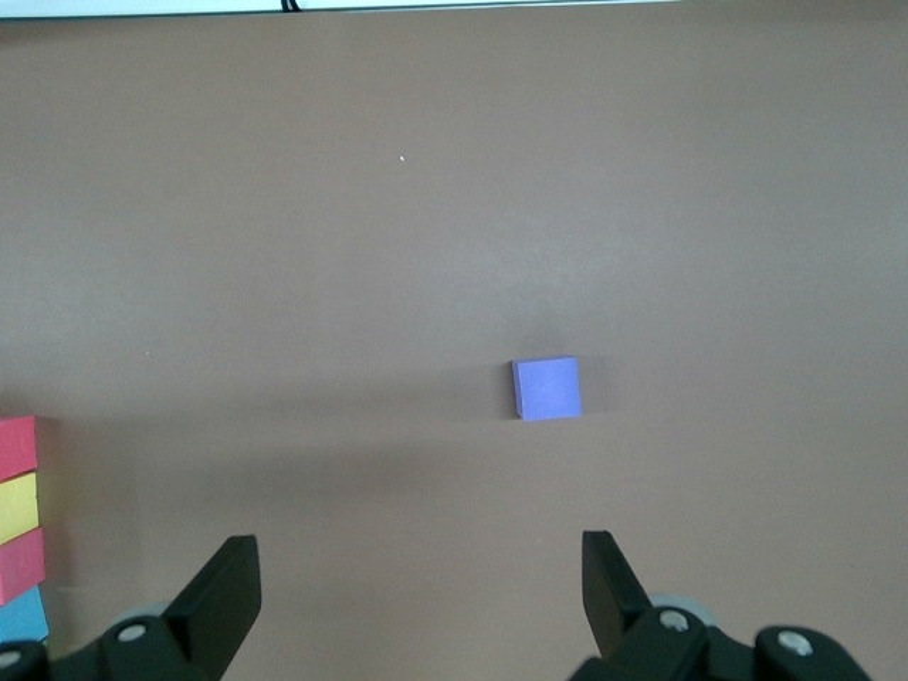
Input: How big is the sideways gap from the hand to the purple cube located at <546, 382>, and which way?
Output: right 10.5 centimetres
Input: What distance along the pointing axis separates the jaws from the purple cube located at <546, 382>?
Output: roughly 39.0 centimetres
